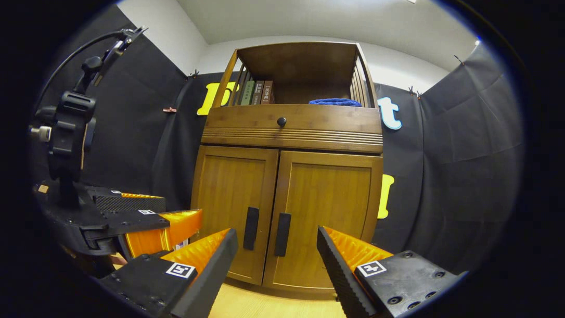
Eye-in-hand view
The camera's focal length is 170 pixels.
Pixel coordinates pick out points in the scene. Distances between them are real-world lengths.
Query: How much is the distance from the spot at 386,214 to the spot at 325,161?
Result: around 812 mm
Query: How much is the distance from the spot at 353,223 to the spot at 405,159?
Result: around 823 mm
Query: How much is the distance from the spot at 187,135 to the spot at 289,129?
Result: around 824 mm
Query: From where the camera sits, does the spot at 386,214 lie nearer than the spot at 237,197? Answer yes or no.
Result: no
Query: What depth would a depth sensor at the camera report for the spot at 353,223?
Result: around 370 mm
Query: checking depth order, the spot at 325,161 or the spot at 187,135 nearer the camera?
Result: the spot at 325,161
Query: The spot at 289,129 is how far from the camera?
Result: around 454 mm
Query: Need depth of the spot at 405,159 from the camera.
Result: around 880 mm
